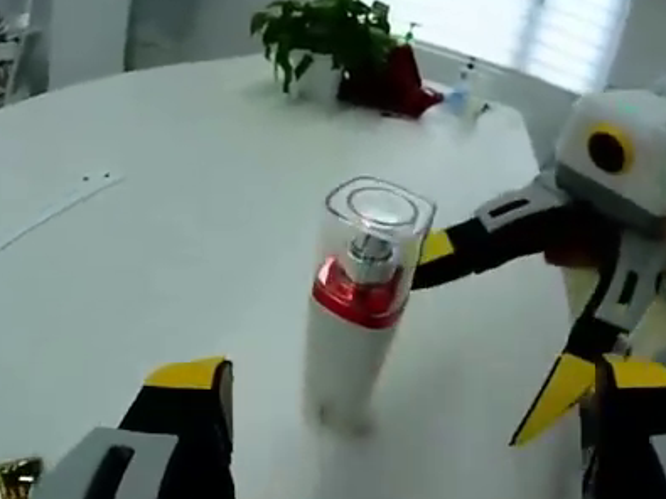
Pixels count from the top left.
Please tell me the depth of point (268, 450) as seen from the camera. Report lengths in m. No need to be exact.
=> 0.21 m from the camera.
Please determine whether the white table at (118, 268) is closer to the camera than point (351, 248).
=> no
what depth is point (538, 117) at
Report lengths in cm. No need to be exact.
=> Estimated at 187 cm.
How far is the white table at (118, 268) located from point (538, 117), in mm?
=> About 2327 mm.
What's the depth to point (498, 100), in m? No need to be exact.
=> Approximately 1.94 m.
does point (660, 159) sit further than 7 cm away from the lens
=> yes
